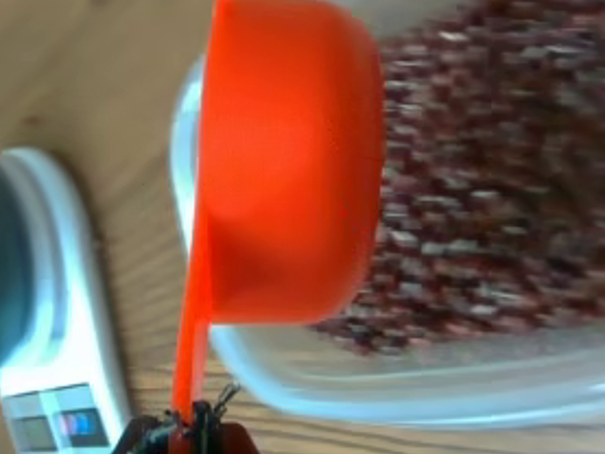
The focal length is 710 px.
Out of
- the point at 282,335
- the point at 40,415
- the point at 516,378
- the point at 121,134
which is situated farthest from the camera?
the point at 40,415

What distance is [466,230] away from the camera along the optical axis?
0.203 metres

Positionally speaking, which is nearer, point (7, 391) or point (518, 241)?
point (518, 241)

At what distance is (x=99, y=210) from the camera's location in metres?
0.417

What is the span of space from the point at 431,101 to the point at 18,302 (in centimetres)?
27.8

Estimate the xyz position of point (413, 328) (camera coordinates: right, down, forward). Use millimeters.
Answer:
(32, 29, 215)

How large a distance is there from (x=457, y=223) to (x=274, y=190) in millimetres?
108

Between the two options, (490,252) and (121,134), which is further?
(121,134)

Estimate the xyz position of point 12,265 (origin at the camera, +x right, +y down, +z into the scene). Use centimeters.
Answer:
(-16.2, 2.2, 38.0)

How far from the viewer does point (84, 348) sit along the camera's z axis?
1.320ft

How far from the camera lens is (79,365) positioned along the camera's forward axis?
407mm

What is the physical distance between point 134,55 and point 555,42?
0.253 meters

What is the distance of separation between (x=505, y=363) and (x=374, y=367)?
0.125 ft

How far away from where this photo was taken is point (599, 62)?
17.6cm

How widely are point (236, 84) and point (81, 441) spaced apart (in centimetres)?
37.4

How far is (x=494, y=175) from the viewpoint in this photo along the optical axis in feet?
0.650

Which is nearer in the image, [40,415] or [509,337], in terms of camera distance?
[509,337]

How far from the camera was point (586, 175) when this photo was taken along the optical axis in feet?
0.596

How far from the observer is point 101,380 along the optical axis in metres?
0.395

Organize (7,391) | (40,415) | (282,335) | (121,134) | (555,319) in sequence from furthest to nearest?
1. (7,391)
2. (40,415)
3. (121,134)
4. (282,335)
5. (555,319)

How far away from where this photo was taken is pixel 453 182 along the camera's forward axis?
0.675 feet

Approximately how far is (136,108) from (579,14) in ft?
0.844

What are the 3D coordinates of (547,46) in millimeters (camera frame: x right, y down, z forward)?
(60, -45, 184)
